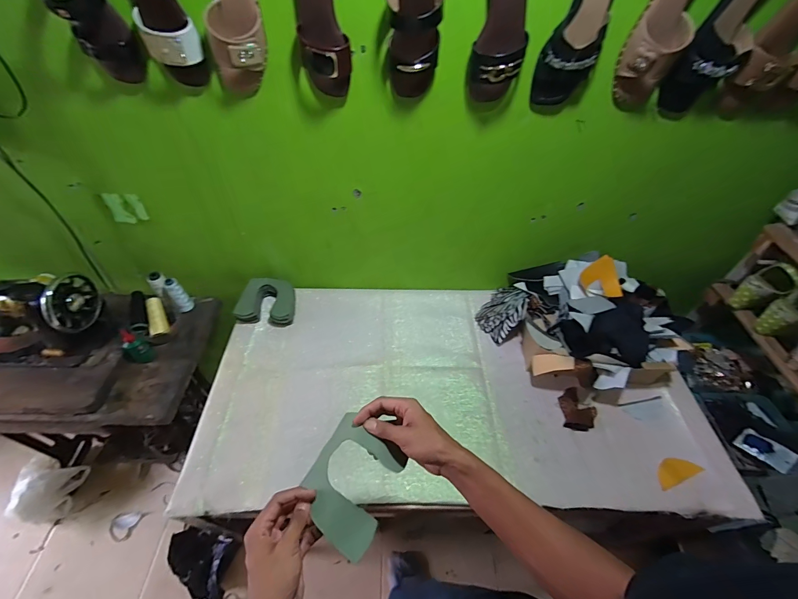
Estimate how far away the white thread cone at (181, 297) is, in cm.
100.4
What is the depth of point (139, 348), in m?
0.872
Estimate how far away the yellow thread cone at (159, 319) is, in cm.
95.2
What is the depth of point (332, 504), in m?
0.430
